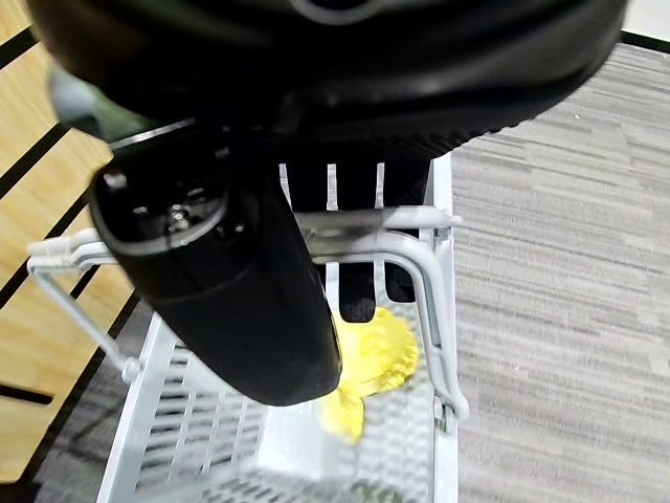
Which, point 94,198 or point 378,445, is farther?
point 378,445

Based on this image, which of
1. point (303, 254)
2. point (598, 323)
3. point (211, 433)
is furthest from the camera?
point (598, 323)

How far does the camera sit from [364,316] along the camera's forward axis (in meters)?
0.126

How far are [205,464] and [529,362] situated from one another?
1.929 feet

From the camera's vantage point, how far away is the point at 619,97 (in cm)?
109.9

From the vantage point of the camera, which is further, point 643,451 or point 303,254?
point 643,451

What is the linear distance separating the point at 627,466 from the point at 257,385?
73.9cm

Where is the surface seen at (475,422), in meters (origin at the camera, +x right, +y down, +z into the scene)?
(0.249, 0.283, 0.555)

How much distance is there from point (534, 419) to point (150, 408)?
60.7cm

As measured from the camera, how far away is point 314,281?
0.260 feet

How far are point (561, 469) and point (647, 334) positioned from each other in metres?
0.354

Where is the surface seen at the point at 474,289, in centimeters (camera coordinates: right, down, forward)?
(30.9, 6.1, 69.4)

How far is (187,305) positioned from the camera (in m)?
0.066

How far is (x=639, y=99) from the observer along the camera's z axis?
1.101 metres

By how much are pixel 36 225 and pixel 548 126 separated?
1287 mm

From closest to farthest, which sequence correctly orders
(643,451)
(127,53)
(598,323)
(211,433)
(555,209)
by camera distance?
1. (127,53)
2. (211,433)
3. (643,451)
4. (598,323)
5. (555,209)

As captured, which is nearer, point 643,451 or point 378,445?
point 378,445

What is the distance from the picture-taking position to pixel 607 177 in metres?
0.887

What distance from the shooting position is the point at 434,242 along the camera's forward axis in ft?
0.372

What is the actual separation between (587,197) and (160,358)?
3.420ft

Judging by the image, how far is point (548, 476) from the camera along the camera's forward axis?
0.515 metres

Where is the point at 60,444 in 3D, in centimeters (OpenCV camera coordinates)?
(-45.9, 30.6, 52.1)

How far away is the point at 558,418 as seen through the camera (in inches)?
22.04
